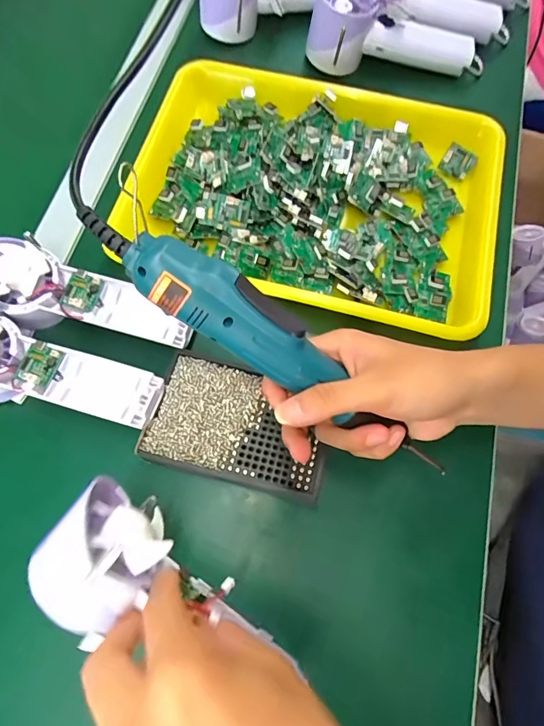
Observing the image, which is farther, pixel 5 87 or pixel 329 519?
pixel 5 87

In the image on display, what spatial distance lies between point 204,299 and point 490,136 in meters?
0.366

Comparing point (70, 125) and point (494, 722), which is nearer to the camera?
point (494, 722)

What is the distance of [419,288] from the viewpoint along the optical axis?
0.375 meters

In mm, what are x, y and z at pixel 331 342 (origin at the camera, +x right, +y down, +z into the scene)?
(39, -13, 275)

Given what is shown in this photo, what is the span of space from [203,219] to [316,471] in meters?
0.241

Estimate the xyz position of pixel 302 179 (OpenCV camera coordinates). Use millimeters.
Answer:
(29, -169, 399)

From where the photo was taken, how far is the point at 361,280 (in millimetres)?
363

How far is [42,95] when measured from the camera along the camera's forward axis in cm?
100.7

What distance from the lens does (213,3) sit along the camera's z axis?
0.463 metres

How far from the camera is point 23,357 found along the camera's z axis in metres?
0.333

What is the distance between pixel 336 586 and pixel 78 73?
1.162m

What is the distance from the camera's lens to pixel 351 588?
0.330 m

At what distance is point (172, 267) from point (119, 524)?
141 millimetres

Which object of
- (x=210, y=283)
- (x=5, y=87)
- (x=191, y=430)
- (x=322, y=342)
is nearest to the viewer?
(x=210, y=283)

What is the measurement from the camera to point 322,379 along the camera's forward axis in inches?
10.04

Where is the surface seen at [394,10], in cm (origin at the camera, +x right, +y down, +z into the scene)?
(12.4, -35.4, 43.9)

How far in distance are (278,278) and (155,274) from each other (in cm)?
16.8

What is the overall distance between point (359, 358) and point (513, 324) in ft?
2.870

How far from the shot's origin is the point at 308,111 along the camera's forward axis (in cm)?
42.6

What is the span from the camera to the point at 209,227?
0.391m

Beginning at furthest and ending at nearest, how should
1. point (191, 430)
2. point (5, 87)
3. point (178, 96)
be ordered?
point (5, 87), point (178, 96), point (191, 430)

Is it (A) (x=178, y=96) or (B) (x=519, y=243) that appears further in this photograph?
(B) (x=519, y=243)
